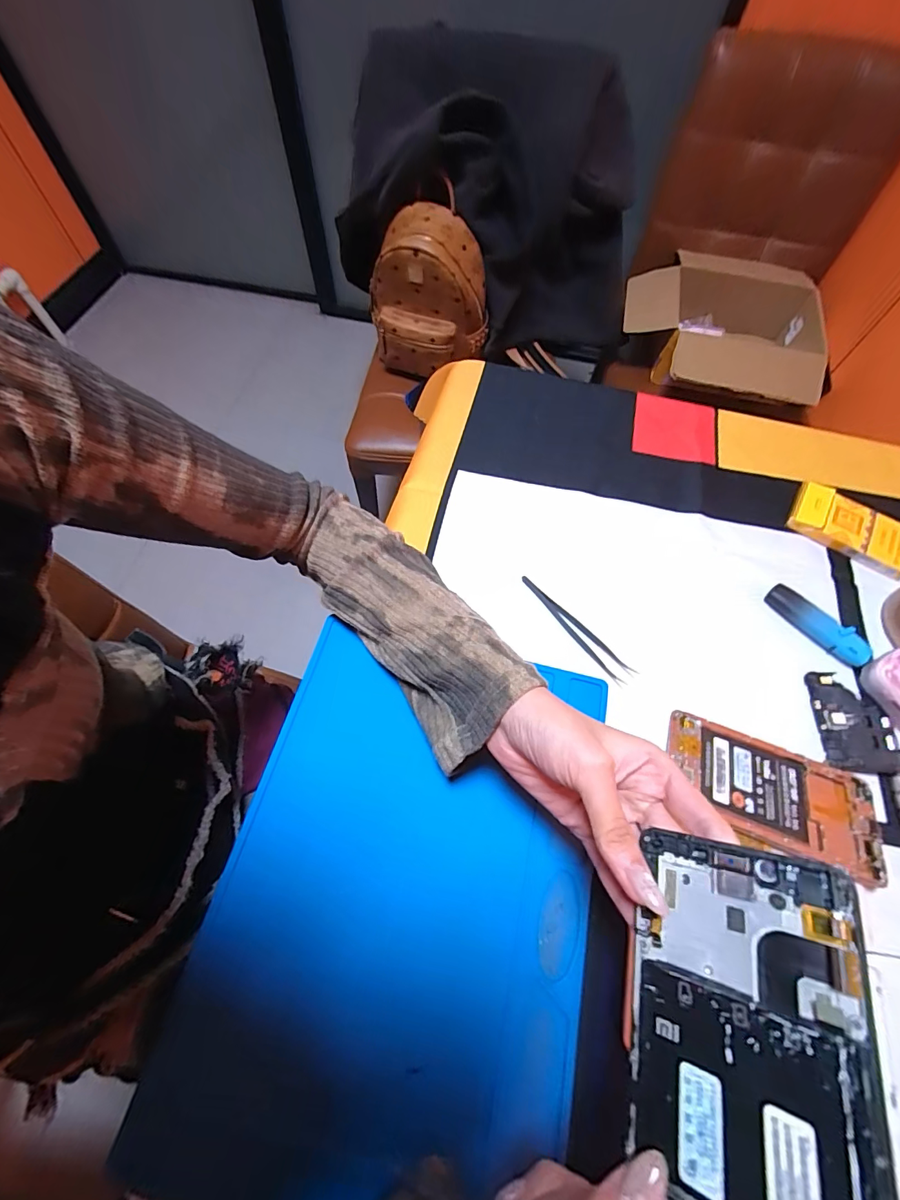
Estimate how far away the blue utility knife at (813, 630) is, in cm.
36.5
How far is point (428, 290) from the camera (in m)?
0.744
